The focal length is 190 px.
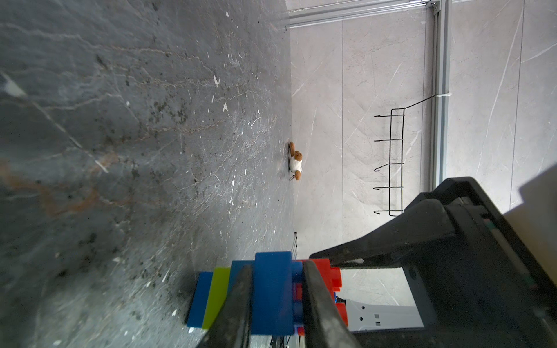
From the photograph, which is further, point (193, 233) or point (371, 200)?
point (371, 200)

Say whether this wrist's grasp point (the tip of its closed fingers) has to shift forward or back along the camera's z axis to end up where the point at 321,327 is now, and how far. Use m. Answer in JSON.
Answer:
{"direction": "back", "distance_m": 0.032}

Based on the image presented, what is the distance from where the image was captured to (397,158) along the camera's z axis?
0.669m

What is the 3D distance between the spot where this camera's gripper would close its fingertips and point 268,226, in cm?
26.0

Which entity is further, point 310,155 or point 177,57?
point 310,155

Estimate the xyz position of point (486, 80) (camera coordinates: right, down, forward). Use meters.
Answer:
(0.656, -0.252, 0.610)

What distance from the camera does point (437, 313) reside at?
0.114 meters

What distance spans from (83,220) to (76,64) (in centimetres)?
5.4

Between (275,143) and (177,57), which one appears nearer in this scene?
(177,57)

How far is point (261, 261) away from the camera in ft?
0.312

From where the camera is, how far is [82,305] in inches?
2.88

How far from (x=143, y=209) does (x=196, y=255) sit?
0.058 meters

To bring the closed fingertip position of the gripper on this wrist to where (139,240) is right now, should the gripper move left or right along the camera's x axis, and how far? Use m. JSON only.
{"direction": "left", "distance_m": 0.069}

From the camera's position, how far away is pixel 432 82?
0.628 metres

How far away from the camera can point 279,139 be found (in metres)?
0.448

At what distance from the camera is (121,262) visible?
8.8cm

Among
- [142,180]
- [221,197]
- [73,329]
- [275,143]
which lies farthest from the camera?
[275,143]

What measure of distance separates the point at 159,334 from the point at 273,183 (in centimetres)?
29.5

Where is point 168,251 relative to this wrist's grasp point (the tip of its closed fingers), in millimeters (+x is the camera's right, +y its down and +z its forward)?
(-65, -3, 20)

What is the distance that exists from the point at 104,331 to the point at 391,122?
0.771m

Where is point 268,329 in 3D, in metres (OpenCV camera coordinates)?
(-0.004, 0.064, 0.081)

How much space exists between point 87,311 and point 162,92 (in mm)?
100

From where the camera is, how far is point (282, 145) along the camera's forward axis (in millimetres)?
489

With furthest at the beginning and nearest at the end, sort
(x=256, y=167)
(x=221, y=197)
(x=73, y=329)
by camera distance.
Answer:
(x=256, y=167) > (x=221, y=197) > (x=73, y=329)

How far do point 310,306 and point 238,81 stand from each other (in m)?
0.208

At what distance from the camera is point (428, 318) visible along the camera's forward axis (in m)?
0.122

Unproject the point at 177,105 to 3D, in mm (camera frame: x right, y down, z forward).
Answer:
(-63, -36, 123)
